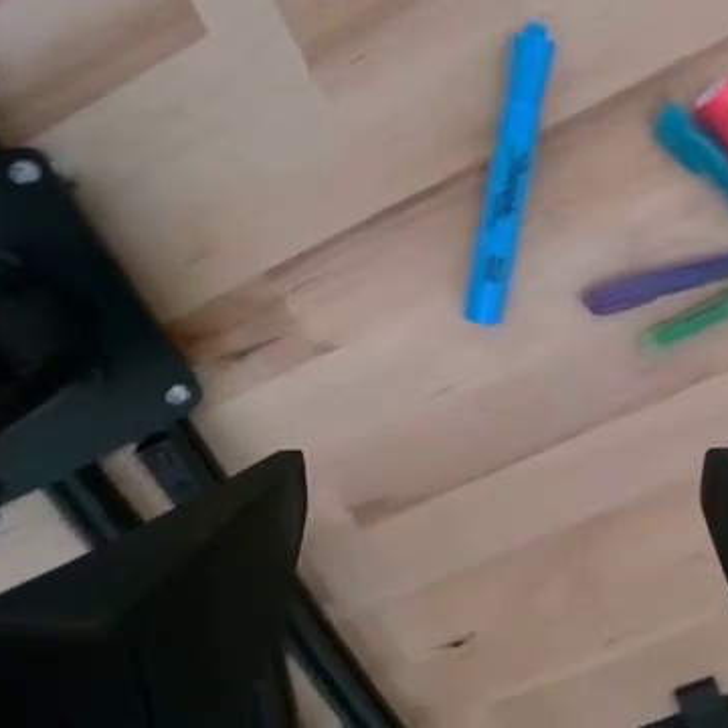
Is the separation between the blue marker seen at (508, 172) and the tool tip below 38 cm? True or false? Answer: True.
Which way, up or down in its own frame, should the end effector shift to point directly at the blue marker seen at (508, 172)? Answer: Up.
